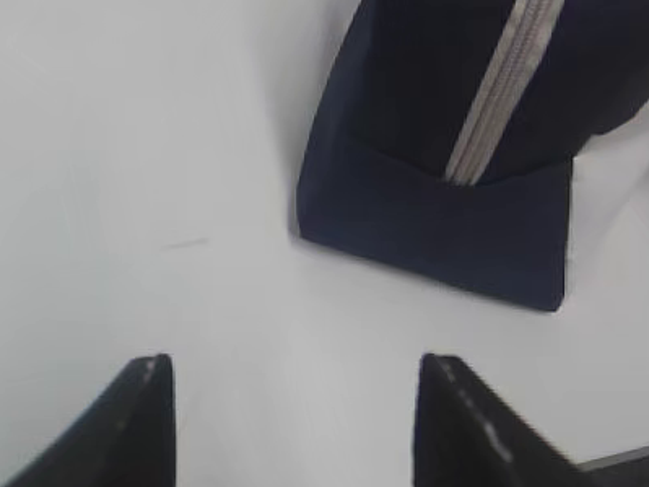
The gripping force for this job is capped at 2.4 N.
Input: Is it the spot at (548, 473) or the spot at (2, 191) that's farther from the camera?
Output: The spot at (2, 191).
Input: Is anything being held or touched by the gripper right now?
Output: No, there is nothing between its fingers.
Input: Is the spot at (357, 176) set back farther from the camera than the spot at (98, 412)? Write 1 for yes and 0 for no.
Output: 1
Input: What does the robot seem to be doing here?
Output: It seems to be reaching toward a dark fabric item on a white surface.
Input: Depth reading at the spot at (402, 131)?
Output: Approx. 0.344 m.
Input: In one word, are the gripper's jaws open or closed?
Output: Open
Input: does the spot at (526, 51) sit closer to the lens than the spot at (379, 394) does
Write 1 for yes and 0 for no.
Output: 1
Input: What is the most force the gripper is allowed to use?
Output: 2.4 N
